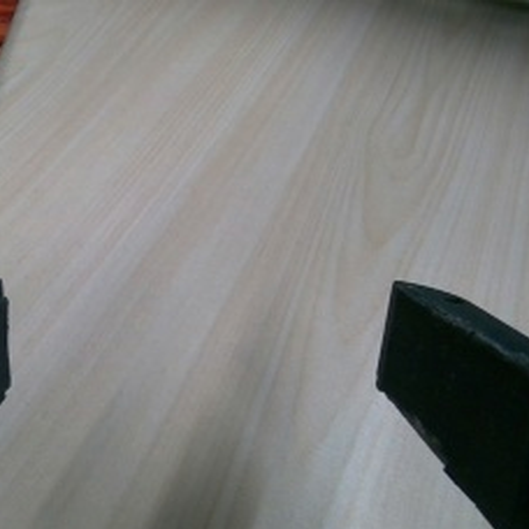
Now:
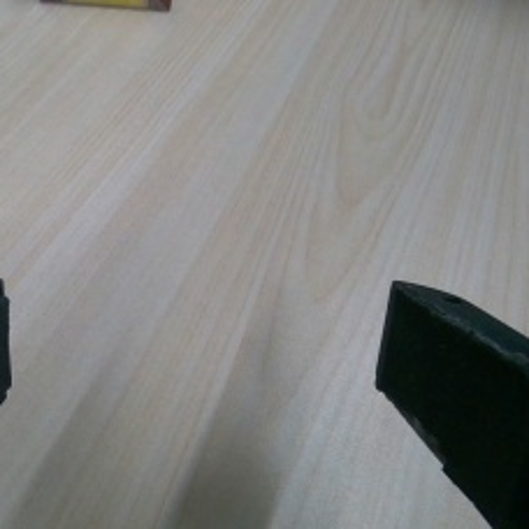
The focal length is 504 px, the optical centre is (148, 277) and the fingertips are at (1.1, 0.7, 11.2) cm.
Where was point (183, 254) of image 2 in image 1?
[214, 294]
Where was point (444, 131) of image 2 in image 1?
[468, 170]
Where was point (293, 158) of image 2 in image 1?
[320, 198]
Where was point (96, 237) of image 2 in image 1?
[129, 276]
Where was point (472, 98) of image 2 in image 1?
[495, 137]
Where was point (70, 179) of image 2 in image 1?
[103, 219]
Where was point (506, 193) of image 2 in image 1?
out of view
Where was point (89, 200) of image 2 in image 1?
[122, 239]
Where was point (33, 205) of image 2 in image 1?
[68, 244]
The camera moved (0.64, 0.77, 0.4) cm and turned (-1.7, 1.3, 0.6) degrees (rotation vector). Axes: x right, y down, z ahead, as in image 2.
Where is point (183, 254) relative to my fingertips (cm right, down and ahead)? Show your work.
In image 1: (214, 294)
Lens distortion: small
With the camera's turn undone = (214, 294) rotated by (1.7, -1.3, -0.6) degrees = (202, 278)
Shift in y = 278 - 254 = 24 px
Pixels from centre = 278 - 277 = 1 px
Depth = (focal length * move down - pixels from centre * move ahead) / shift = (504 * 0.77 - 1 * 0.4) / 24 = (388.08 - 0.4) / 24 = 387.68 / 24 = 16.2 cm
Right of the camera = (x - centre x) * depth / focal length = (183 - 148) * 16.2 / 504 = 1.1 cm
Down from the camera = (y - centre y) * depth / focal length = (254 - 277) * 16.2 / 504 = -0.7 cm
Offset = (right, down, depth) - fingertips = (1.1, -0.7, 16.2) - (1.1, 0.7, 11.2) = (0.0, -1.4, 5.0) cm
Between the fingers? no
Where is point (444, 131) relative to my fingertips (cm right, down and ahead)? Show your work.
In image 1: (468, 170)
Lens distortion: small
With the camera's turn undone = (468, 170) rotated by (1.7, -1.3, -0.6) degrees = (453, 153)
Shift in y = 153 - 131 = 22 px
Pixels from centre = 153 - 277 = -124 px
Depth = (focal length * move down - pixels from centre * move ahead) / shift = (504 * 0.77 - (-124) * 0.4) / 22 = (388.08 - (-49.6)) / 22 = 437.68 / 22 = 19.9 cm
Right of the camera = (x - centre x) * depth / focal length = (444 - 148) * 19.9 / 504 = 11.7 cm
Down from the camera = (y - centre y) * depth / focal length = (131 - 277) * 19.9 / 504 = -5.8 cm
Offset = (right, down, depth) - fingertips = (11.7, -5.8, 19.9) - (1.1, 0.7, 11.2) = (10.6, -6.5, 8.7) cm
Between the fingers? no
